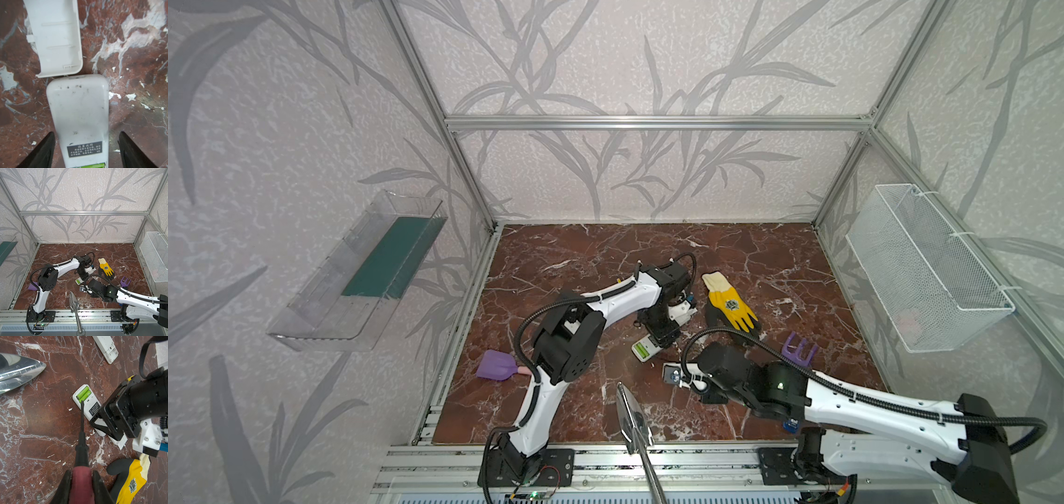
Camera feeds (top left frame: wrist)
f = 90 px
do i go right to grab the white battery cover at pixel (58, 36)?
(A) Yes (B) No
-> (B)
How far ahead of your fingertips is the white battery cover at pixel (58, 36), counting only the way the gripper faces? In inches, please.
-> 0.9 inches
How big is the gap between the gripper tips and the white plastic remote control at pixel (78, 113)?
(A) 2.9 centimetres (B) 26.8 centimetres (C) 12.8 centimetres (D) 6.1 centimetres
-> (A)
